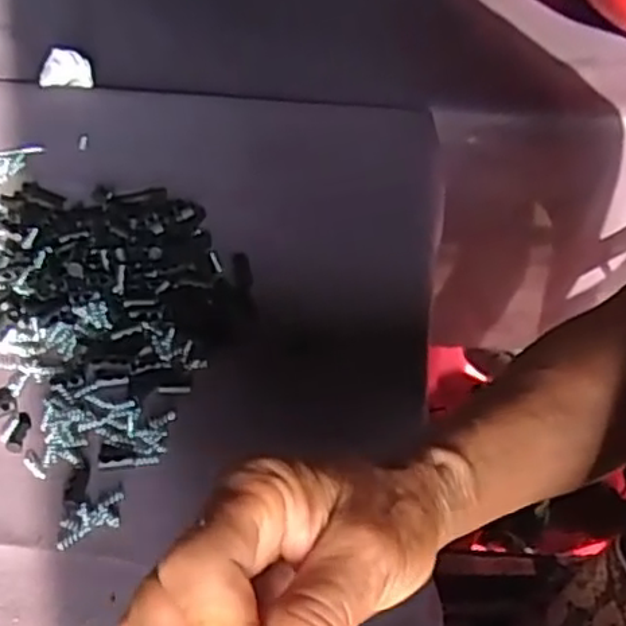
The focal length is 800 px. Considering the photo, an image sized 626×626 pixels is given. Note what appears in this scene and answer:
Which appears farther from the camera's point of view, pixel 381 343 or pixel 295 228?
pixel 295 228

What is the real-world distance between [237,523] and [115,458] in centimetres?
19.0

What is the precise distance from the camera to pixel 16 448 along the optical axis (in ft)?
1.28

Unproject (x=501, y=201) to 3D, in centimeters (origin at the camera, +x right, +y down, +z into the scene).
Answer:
(14.8, -8.5, 67.8)

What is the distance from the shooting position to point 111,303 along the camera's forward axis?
0.45 metres

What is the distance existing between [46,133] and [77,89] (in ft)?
0.20

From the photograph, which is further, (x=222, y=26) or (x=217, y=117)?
(x=222, y=26)

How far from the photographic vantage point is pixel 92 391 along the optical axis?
0.42 meters

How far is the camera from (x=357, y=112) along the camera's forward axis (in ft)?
2.02

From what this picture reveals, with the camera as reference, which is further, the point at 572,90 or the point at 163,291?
the point at 572,90

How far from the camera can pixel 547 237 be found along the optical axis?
0.70 meters

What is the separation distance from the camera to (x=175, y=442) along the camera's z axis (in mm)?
400

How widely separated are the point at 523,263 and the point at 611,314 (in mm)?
347

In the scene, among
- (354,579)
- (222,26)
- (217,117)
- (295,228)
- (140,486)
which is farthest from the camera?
(222,26)

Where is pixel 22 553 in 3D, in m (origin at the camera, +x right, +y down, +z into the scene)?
(-0.136, 0.113, 0.351)

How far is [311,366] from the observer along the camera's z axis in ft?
1.44

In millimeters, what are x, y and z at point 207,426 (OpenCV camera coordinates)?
(-55, 60, 408)

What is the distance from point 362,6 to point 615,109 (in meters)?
0.24

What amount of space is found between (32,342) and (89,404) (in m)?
0.06

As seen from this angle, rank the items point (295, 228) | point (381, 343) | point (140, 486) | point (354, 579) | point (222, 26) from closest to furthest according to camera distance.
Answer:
point (354, 579), point (140, 486), point (381, 343), point (295, 228), point (222, 26)

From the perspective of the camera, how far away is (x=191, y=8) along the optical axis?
722 mm

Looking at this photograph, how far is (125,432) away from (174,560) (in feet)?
0.68

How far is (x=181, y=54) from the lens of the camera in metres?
0.67
